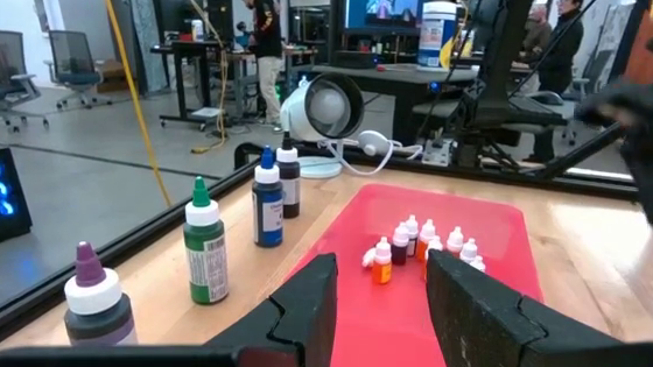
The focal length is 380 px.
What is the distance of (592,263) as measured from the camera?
43.0 centimetres

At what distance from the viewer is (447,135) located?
0.72m

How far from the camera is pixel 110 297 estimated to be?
0.750 feet

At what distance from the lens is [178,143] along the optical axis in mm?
3597

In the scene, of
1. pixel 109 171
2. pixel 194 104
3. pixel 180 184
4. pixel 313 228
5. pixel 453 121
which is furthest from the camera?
pixel 194 104

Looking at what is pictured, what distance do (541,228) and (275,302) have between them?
1.783ft

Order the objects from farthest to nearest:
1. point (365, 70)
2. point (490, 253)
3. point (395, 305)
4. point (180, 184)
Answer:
point (180, 184)
point (365, 70)
point (490, 253)
point (395, 305)

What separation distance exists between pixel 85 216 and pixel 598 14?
4178mm

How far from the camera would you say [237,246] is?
45.0 centimetres

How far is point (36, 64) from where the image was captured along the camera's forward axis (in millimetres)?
4232

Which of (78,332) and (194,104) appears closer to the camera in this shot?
(78,332)

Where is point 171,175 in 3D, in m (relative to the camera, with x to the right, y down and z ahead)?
(-1.149, -0.059, 2.868)

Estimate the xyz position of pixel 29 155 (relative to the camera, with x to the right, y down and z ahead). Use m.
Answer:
(-2.495, -0.233, 3.274)

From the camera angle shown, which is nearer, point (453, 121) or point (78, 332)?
point (78, 332)

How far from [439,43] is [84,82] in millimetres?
4305

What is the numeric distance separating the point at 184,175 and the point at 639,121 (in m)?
2.88

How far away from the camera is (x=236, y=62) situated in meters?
3.72

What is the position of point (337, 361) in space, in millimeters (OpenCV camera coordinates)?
(8, 130, 271)

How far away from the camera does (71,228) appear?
6.924 feet

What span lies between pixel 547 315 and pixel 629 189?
750mm

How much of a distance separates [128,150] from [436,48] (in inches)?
120.06

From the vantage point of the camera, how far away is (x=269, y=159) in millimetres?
425

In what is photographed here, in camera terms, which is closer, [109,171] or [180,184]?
[180,184]
